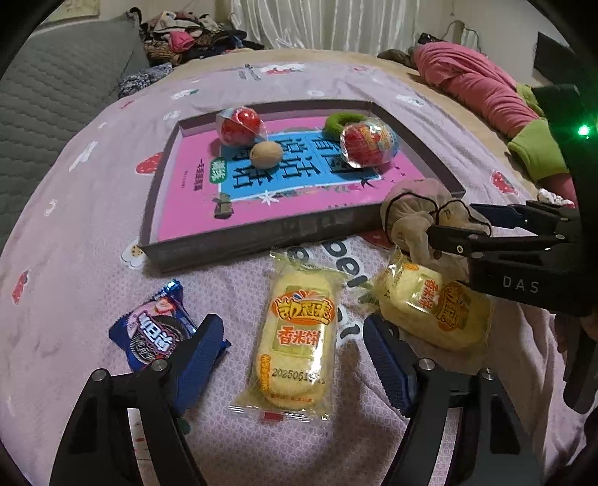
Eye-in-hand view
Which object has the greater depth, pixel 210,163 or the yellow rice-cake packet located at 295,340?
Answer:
pixel 210,163
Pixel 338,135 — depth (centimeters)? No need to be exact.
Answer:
26 cm
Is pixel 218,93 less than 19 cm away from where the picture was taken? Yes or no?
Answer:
no
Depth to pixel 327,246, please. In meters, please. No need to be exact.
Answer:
0.19 m
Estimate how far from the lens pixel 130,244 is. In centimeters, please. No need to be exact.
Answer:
18 cm
